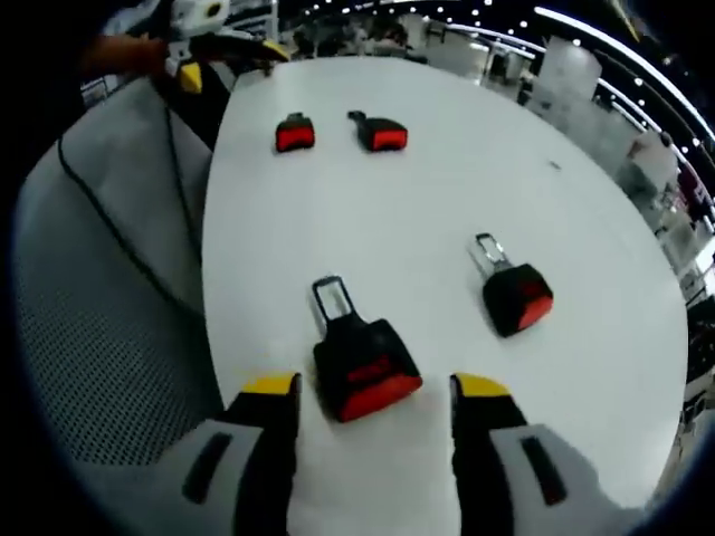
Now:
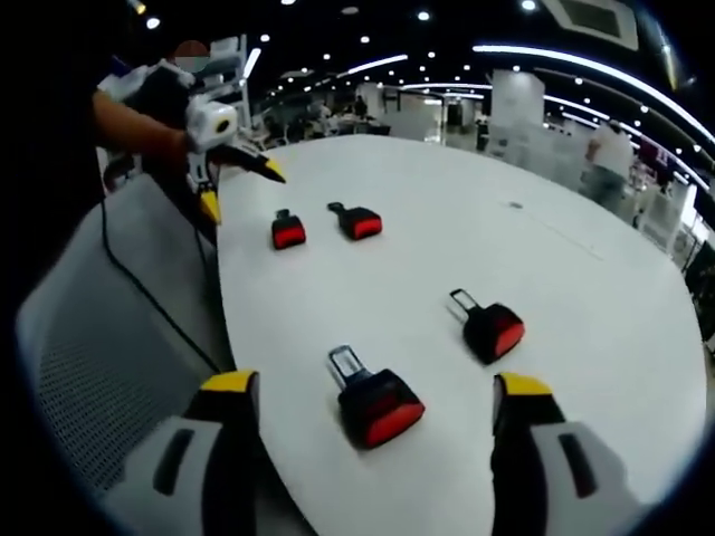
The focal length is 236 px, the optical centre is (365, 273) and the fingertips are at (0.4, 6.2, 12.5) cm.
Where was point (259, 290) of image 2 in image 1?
[249, 196]
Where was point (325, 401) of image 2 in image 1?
[298, 347]
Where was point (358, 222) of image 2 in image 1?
[379, 132]
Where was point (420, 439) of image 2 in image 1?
[408, 418]
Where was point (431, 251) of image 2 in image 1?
[459, 184]
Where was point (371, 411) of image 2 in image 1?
[353, 377]
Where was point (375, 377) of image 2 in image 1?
[367, 329]
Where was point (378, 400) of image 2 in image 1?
[365, 362]
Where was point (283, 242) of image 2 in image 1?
[287, 144]
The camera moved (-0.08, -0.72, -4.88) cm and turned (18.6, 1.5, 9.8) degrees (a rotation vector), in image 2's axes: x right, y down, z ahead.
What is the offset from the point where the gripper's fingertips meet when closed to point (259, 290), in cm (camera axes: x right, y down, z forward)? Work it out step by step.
In image 1: (249, 196)
Lens distortion: too large to triangulate
Depth by eye ≈ 26.9 cm
Right of the camera ≈ -13.0 cm
Down from the camera ≈ 2.1 cm
Offset = (right, down, depth) − fingertips = (-13.0, 2.1, 26.9) − (0.4, 6.2, 12.5) = (-13.4, -4.1, 14.4) cm
Would the fingertips close on that exact spot? no
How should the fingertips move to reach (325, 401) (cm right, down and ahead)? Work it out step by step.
In image 1: (298, 347)
Lens distortion: too large to triangulate
Depth by eye ≈ 16.4 cm
Right of the camera ≈ -3.1 cm
Down from the camera ≈ 10.1 cm
Offset = (right, down, depth) − fingertips = (-3.1, 10.1, 16.4) − (0.4, 6.2, 12.5) = (-3.5, 3.9, 3.9) cm
Would the fingertips close on that exact spot? no
